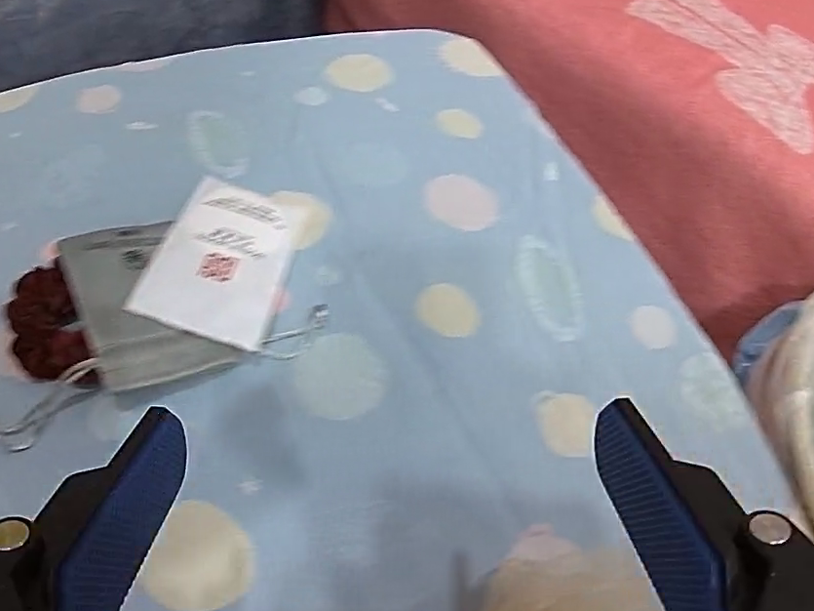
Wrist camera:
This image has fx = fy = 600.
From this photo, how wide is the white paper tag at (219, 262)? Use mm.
71 mm
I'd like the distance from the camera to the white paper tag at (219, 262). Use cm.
30.6 cm
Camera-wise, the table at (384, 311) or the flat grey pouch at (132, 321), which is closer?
the flat grey pouch
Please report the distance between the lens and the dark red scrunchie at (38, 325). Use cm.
26.0 cm
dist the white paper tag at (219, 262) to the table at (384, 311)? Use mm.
91 mm
